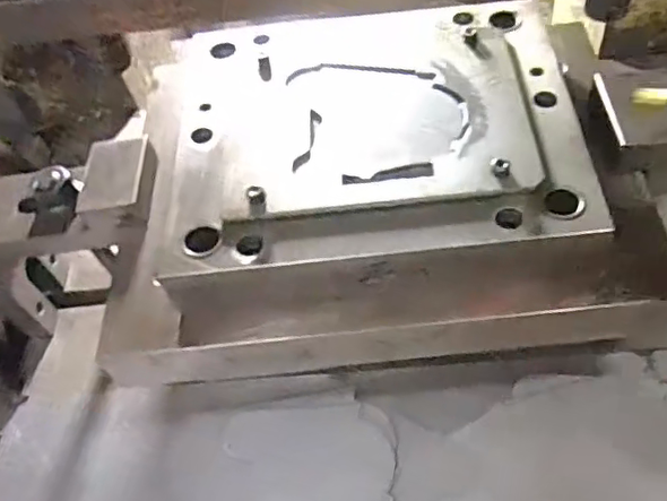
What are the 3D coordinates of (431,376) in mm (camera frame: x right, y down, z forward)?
(101, 129, 642)

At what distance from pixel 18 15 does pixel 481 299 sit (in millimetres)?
673

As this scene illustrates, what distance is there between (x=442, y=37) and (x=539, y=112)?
127 millimetres

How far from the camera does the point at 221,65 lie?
0.604 meters

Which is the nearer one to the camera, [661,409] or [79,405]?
[661,409]

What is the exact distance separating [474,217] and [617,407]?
0.760 feet

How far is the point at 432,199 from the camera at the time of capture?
467 mm

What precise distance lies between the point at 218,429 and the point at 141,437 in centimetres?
7.2

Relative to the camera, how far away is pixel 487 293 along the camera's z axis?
49.7cm

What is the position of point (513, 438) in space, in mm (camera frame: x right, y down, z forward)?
(160, 166, 542)

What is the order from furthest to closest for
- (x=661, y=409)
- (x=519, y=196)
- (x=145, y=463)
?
(x=145, y=463) > (x=661, y=409) > (x=519, y=196)

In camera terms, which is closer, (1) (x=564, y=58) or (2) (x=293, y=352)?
(2) (x=293, y=352)

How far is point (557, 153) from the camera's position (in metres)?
0.474

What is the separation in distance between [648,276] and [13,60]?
77.6 cm

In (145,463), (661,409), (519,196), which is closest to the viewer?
(519,196)

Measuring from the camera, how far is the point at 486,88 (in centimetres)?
53.0

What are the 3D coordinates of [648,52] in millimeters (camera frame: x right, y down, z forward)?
(419, -263, 841)

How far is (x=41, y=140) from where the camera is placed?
89.2 cm

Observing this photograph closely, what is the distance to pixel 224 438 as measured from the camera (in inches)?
22.96

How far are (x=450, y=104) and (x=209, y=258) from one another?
8.98 inches

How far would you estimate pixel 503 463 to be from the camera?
1.753ft

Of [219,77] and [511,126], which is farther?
[219,77]

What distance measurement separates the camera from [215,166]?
523mm
